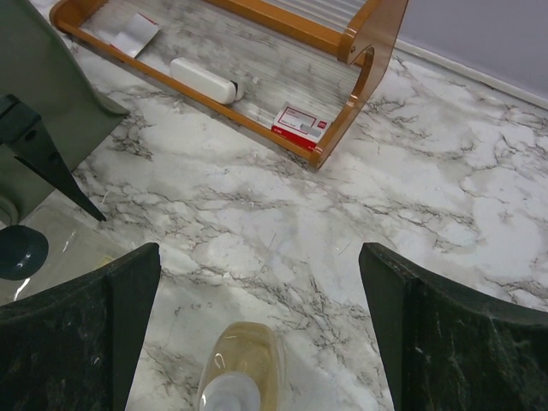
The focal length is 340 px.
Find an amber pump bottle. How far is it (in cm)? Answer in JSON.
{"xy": [241, 377], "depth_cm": 18.4}
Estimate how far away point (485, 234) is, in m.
0.38
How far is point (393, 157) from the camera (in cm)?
42.6
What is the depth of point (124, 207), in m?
0.42
